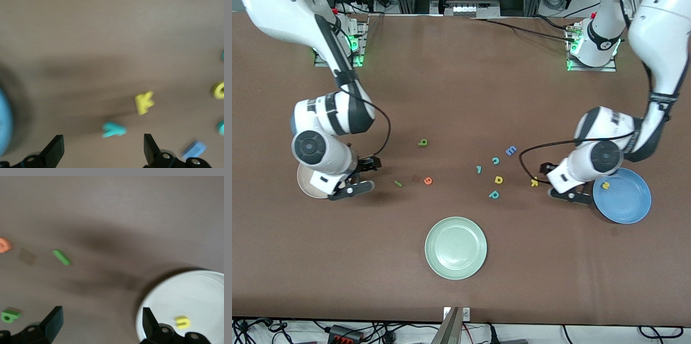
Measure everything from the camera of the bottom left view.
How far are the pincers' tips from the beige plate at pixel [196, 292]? around 17.8 centimeters
